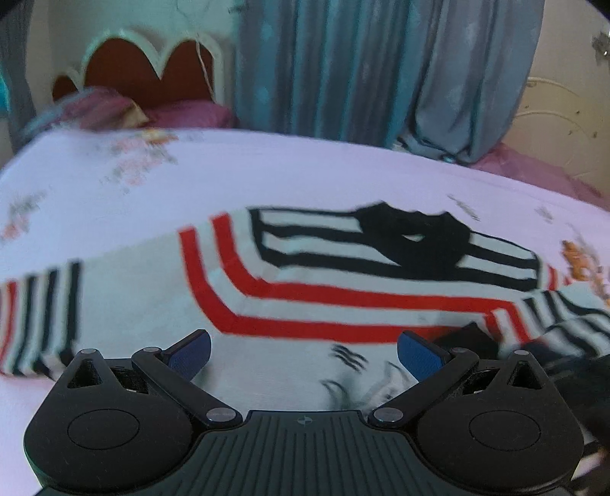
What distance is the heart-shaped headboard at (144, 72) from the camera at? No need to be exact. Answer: 116 centimetres
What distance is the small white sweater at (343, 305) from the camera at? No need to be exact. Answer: 24 centimetres
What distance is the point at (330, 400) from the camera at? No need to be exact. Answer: 19 centimetres
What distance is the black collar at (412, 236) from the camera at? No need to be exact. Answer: 32 centimetres
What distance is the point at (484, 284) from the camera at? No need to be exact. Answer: 27 centimetres
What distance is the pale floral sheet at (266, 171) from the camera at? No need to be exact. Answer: 39 centimetres
